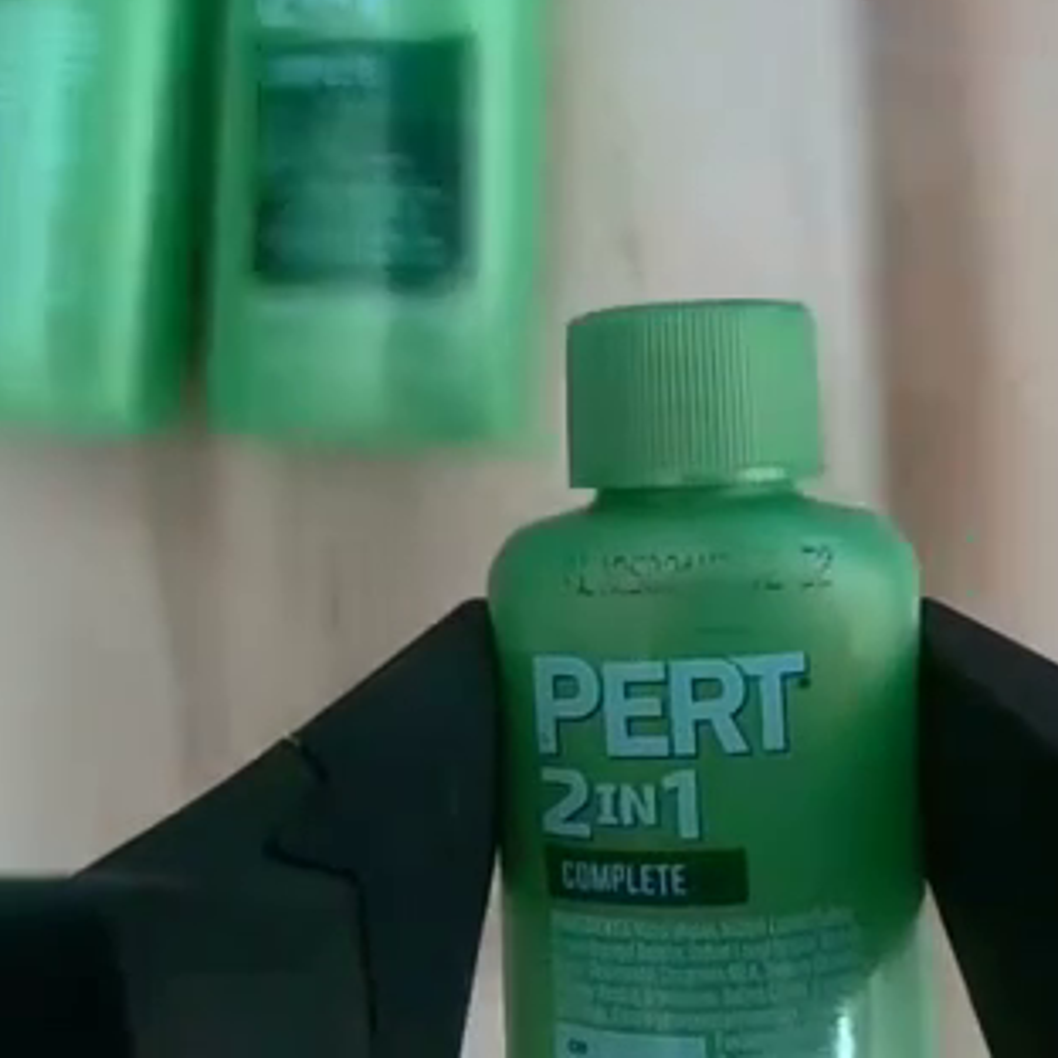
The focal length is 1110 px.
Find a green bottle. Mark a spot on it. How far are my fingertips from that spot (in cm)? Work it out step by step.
Where the fingertips would meet: at (718, 636), depth ≈ 10.9 cm
Green bottle: at (703, 605), depth ≈ 8.3 cm
Ahead = object depth − fingertip depth = 8.3 − 10.9 = -2.6 cm
Right of the fingertips ≈ -0.4 cm
Down from the fingertips ≈ -0.7 cm
Total distance = √(ahead² + right² + down²) = √((-2.6)² + (-0.4)² + (-0.7)²) = 2.7 cm
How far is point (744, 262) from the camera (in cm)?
13.6
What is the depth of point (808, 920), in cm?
8.3
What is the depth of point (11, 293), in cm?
12.1
